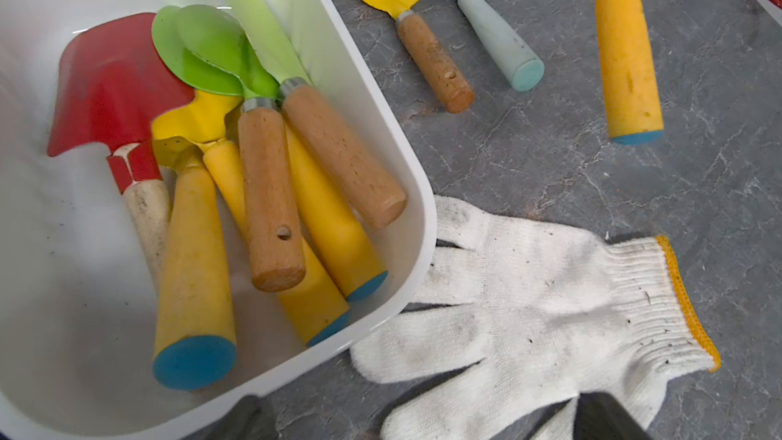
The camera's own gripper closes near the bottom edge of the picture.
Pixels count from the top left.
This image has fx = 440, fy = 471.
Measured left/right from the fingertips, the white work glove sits 8 centimetres right.
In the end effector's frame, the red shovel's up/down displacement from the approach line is 2 centimetres up.
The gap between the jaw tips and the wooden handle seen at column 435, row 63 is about 23 centimetres.
